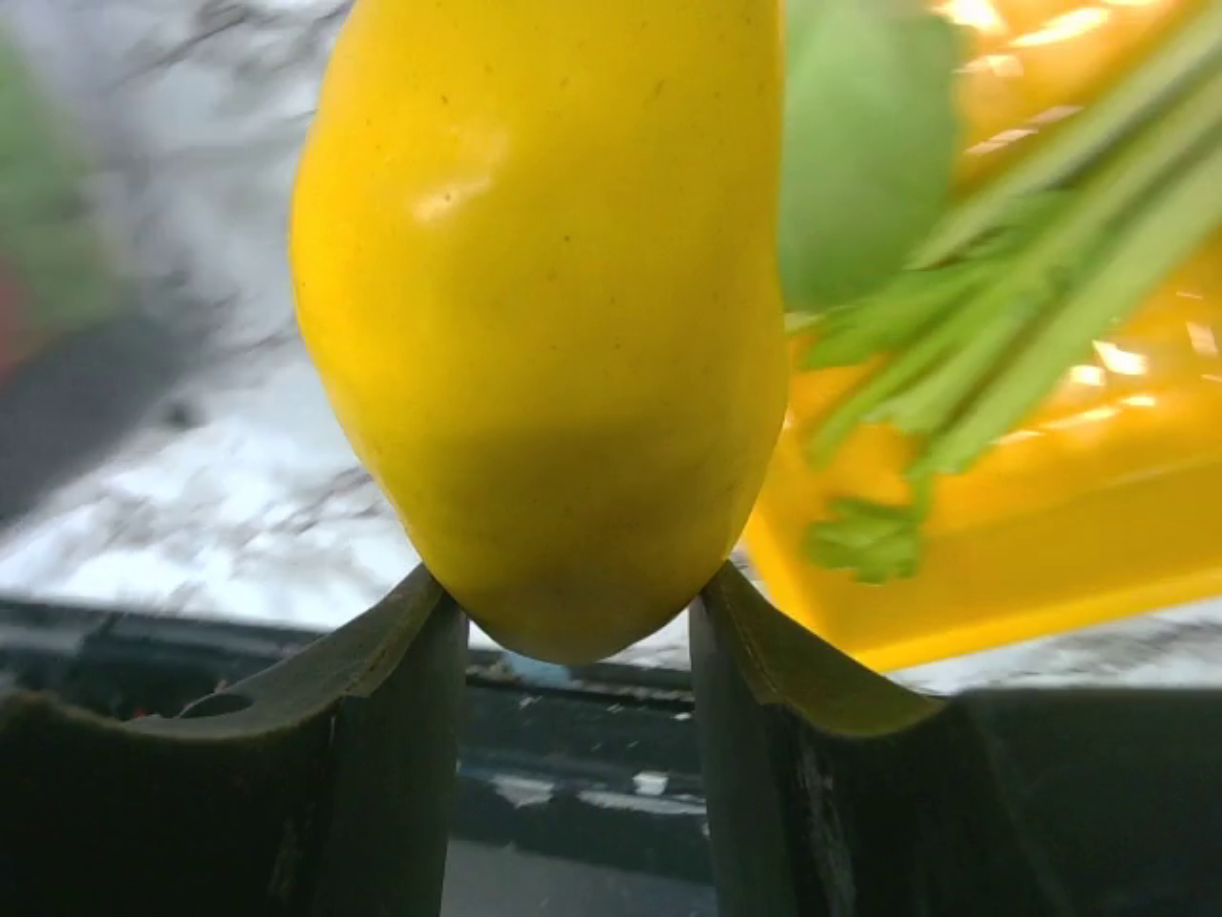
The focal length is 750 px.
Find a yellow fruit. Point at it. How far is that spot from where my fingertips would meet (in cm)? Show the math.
Where the fingertips would meet: at (585, 561), depth ~ 14.9 cm
Yellow fruit: at (537, 195), depth ~ 6.3 cm
Ahead = object depth - fingertip depth = 6.3 - 14.9 = -8.6 cm
Right of the fingertips ~ -0.1 cm
Down from the fingertips ~ -4.2 cm
Total distance = sqrt(ahead**2 + right**2 + down**2) = sqrt((-8.6)**2 + (-0.1)**2 + (-4.2)**2) = 9.6 cm
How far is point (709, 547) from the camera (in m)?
0.099
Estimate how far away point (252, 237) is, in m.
0.338
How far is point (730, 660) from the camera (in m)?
0.097
